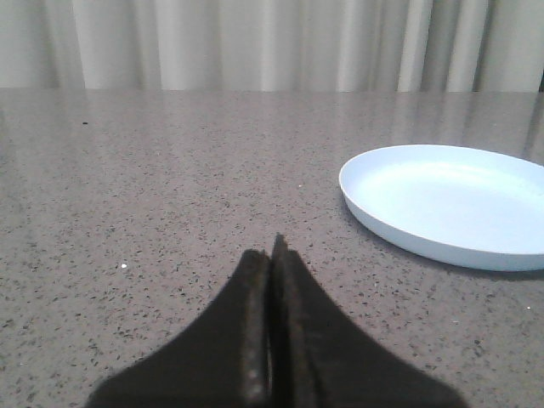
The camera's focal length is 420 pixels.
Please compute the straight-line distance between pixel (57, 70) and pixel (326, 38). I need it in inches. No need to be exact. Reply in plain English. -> A string stretched from pixel (57, 70) to pixel (326, 38) would measure 19 inches.
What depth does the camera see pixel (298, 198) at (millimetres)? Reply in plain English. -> Relative to the camera, pixel (298, 198) sits at a depth of 347 millimetres.
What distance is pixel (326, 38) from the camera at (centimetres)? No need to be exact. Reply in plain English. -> From where the picture was taken, pixel (326, 38) is about 71 centimetres away.
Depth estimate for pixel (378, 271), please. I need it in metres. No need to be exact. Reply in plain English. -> Along the camera's viewing axis, pixel (378, 271) is 0.25 metres out.
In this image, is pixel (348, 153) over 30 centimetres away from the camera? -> yes
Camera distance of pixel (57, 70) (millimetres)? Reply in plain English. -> Measured from the camera, pixel (57, 70) is 752 millimetres away.
